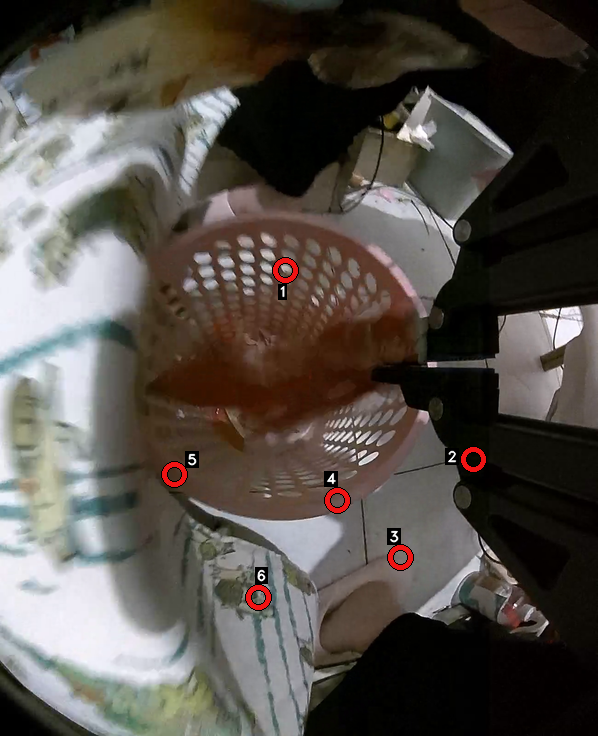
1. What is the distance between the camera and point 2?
0.067m.
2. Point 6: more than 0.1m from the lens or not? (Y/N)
Y.
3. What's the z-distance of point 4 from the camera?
0.166m.
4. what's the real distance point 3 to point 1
0.434m.
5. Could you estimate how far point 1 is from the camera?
0.279m.
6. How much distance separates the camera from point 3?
0.351m.
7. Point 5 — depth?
0.162m.
